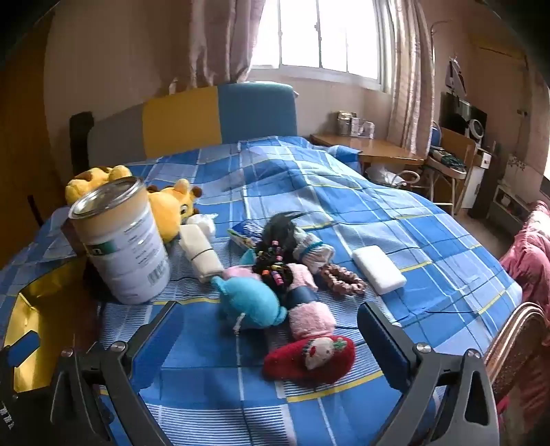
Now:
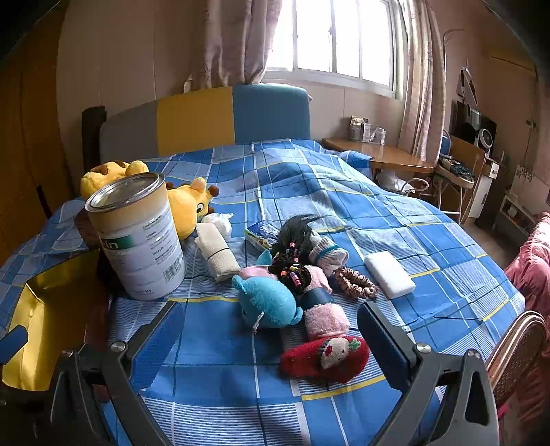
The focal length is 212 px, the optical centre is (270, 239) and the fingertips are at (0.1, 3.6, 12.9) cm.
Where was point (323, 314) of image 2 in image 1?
[307, 313]
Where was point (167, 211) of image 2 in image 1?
[148, 214]
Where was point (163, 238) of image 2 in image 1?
[145, 241]
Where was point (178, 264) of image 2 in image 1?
[162, 267]
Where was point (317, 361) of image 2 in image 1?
[302, 362]
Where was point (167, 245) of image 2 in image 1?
[149, 249]
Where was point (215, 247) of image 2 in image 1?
[198, 248]
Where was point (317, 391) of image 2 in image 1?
[303, 393]
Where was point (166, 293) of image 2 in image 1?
[151, 296]
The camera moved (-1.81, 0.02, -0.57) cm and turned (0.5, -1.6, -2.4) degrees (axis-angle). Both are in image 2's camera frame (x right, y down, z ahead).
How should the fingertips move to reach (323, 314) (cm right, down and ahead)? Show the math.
Same point in image 1: (307, 313)
Lens distortion: too large to triangulate
Estimated depth ~ 23.5 cm
Right of the camera ~ 6.3 cm
Down from the camera ~ 8.9 cm
From the fingertips = (right, down, depth) - fingertips = (6.3, 8.9, 23.5) - (0.1, 3.6, 12.9) = (6.2, 5.3, 10.6) cm
Is that point where the fingertips would close? no
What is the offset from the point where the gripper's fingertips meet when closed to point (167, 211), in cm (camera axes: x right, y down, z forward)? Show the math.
Same point in image 1: (148, 214)
Lens distortion: too large to triangulate
Estimated depth ~ 26.7 cm
Right of the camera ~ -14.2 cm
Down from the camera ~ -3.9 cm
From the fingertips = (right, down, depth) - fingertips = (-14.2, -3.9, 26.7) - (0.1, 3.6, 12.9) = (-14.3, -7.5, 13.8) cm
Is that point where the fingertips would close? no
